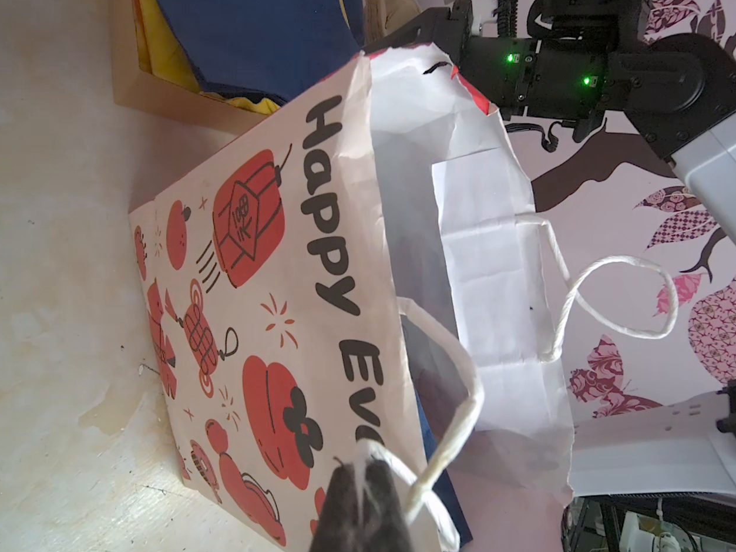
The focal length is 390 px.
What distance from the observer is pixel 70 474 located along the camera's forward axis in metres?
0.264

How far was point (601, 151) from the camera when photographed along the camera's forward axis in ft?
1.913

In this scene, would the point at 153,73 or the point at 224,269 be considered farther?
the point at 153,73

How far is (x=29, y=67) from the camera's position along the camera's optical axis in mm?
259

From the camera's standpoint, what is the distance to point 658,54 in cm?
25.6

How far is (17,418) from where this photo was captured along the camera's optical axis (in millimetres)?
245

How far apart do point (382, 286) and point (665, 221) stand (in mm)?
616

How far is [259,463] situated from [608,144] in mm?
611

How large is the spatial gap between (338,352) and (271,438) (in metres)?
0.072

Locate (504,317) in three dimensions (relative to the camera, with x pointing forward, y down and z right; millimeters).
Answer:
(232, 22, 79)

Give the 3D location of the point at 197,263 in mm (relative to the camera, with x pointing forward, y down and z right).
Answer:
(200, -6, -88)

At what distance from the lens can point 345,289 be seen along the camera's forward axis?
12.6 cm

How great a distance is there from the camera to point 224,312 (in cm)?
18.7

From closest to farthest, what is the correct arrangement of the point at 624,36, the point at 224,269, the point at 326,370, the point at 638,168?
the point at 326,370, the point at 224,269, the point at 624,36, the point at 638,168

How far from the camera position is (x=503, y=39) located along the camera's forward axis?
12.50 inches

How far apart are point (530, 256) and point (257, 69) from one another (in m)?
0.260

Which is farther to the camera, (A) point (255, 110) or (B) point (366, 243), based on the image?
(A) point (255, 110)

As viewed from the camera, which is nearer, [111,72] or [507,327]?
[507,327]

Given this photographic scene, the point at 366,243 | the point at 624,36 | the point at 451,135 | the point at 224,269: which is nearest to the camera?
the point at 366,243

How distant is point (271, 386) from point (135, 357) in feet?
0.615

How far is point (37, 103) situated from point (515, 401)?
0.364m

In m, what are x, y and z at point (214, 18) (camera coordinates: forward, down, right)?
(0.307, -0.194, -0.124)

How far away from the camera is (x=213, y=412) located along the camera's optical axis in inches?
8.80
